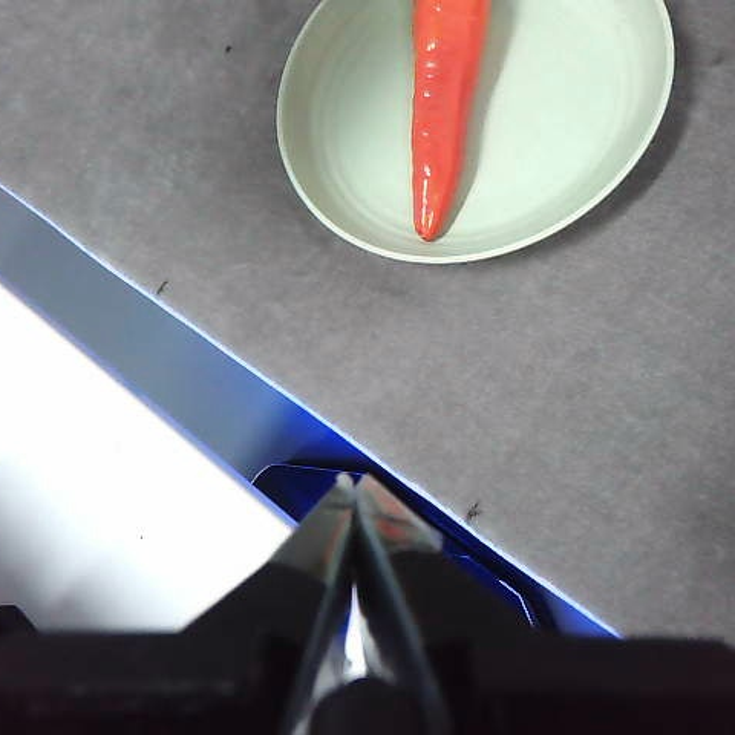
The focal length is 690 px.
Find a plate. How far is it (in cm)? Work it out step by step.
Pixel: (574, 88)
Opposite edges: (277, 131), (654, 131)
Span in the image = 654 - 277 = 377 px
True span ≈ 19.2 cm
Depth = focal length × true span / span in the image = 690 × 19.2 / 377 = 35.1 cm
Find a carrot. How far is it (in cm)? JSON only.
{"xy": [447, 26], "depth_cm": 34.3}
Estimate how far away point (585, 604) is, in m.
0.30
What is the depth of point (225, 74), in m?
0.43
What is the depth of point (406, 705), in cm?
7.5
